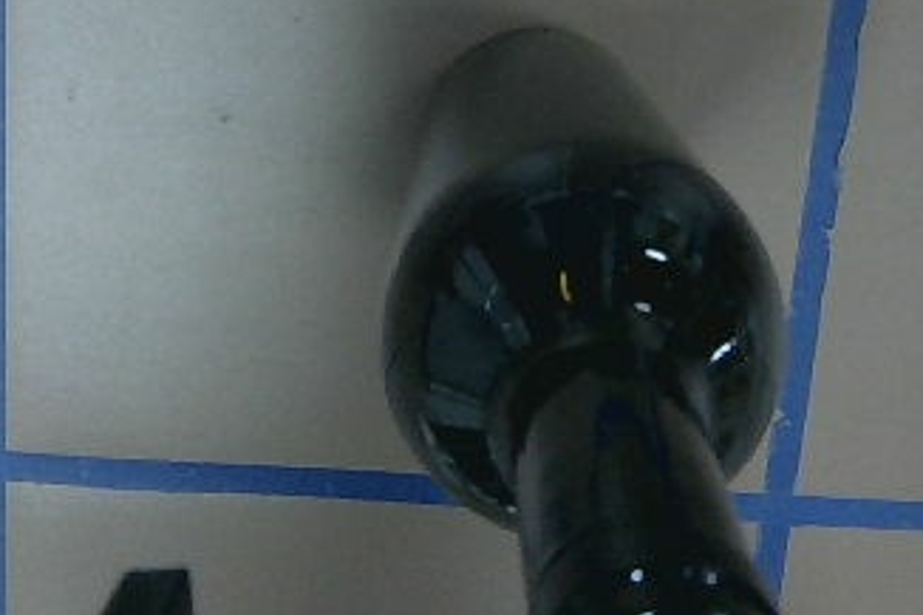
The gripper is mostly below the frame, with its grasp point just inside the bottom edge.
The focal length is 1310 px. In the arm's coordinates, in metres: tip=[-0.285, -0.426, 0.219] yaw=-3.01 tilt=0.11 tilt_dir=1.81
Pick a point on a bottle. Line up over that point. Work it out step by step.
Bottle: at (584, 324)
Where the gripper would land: (584, 593)
Offset right in the image ≈ 0.004 m
Offset up in the image ≈ 0.016 m
Image right, in the arm's axes = (cos(yaw), sin(yaw)) = (cos(-3.01), sin(-3.01)) = (-0.991, -0.131)
Image up, in the arm's axes = (-sin(yaw), cos(yaw)) = (0.131, -0.991)
Move = offset right × image right + offset up × image up = 0.004 × (-0.991, -0.131) + 0.016 × (0.131, -0.991) = (-0.002, -0.016) m
Goal = tip + move = (-0.285, -0.426) + (-0.002, -0.016) = (-0.287, -0.442) m
Distance to move = √((-0.002)² + (-0.016)²) = 0.016 m
Lined up before moving (within 0.02 m)? 0.016 < 0.02, so yes
